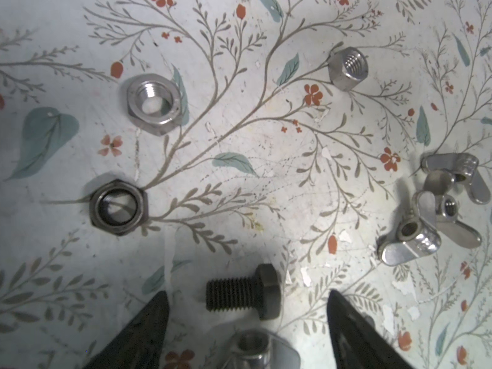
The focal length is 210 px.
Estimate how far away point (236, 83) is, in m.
0.126
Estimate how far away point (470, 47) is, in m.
0.212
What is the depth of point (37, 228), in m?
0.088
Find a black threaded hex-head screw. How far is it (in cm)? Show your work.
Position in the image: (254, 292)
Edges: (206, 294), (280, 291)
Span in pixels = sqrt((280 - 206)**2 + (294 - 291)**2) = 74 px
True span ~ 3.4 cm
Depth = focal length * true span / span in pixels = 210 * 3.4 / 74 = 9.6 cm
